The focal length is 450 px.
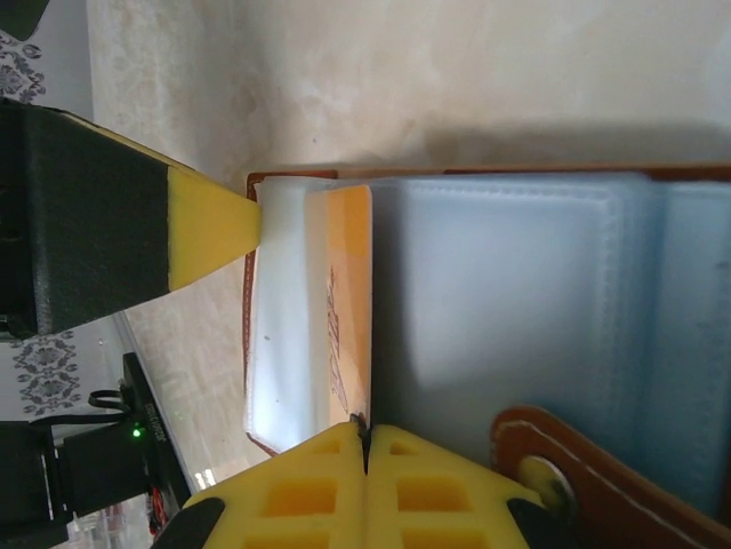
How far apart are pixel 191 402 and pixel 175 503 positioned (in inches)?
3.65

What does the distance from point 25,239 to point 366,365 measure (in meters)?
0.093

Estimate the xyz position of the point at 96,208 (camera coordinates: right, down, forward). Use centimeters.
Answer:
(-7.0, -1.8, 11.6)

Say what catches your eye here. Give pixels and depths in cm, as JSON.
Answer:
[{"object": "snap stud", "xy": [547, 486], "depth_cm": 6.7}, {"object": "orange card", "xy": [351, 276], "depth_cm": 9.7}, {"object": "open card holder", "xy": [514, 310], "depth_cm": 7.5}]

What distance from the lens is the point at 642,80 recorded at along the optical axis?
0.062 meters

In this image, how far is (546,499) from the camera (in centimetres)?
6.7

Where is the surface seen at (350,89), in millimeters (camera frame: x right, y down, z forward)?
(-4, -48, 114)

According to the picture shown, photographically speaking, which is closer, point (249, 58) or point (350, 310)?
point (350, 310)

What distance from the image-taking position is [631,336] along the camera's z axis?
0.203 ft

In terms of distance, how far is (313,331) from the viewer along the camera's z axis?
0.134 m

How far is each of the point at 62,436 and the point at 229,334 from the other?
0.230 metres

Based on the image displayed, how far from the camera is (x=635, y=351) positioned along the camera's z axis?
0.204 ft

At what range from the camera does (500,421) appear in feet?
0.244

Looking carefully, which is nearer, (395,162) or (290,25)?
(395,162)

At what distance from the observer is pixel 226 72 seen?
0.574ft

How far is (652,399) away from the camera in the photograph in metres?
0.062

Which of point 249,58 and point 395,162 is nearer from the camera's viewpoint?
point 395,162
